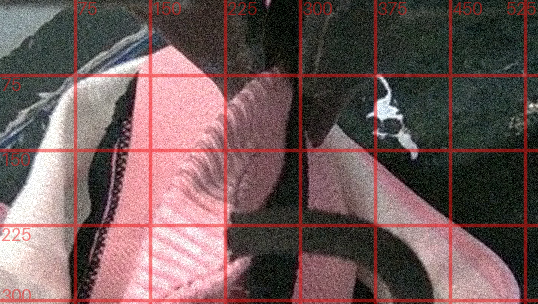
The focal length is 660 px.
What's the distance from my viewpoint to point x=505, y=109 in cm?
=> 19.6
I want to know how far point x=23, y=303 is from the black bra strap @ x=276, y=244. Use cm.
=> 12.4
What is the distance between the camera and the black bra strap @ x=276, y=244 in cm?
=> 8.1
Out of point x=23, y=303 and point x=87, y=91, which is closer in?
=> point x=23, y=303
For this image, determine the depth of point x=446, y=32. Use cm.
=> 21.8
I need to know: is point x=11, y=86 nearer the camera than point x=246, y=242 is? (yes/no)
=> No.
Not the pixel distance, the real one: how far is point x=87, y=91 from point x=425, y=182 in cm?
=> 11.2
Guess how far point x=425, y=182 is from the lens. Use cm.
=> 20.0
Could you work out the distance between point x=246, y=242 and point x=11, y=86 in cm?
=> 29.0
